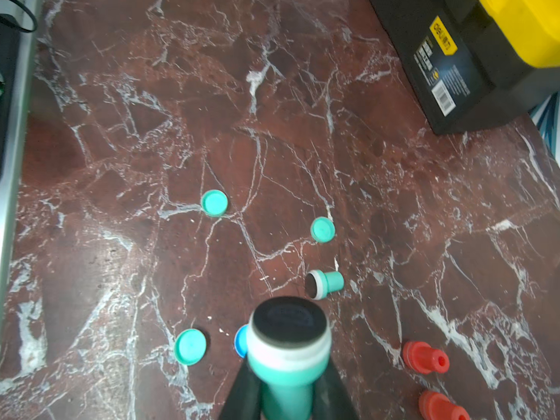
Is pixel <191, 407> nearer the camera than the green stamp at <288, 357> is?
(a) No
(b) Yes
(a)
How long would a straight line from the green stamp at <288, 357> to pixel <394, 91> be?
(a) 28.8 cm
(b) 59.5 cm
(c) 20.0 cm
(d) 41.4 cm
(d)
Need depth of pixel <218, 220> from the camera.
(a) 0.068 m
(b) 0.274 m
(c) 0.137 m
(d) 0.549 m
(b)
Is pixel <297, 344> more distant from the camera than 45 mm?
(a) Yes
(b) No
(a)
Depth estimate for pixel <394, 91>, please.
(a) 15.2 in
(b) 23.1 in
(a)
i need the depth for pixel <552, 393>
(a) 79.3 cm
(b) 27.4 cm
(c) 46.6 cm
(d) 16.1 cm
(b)
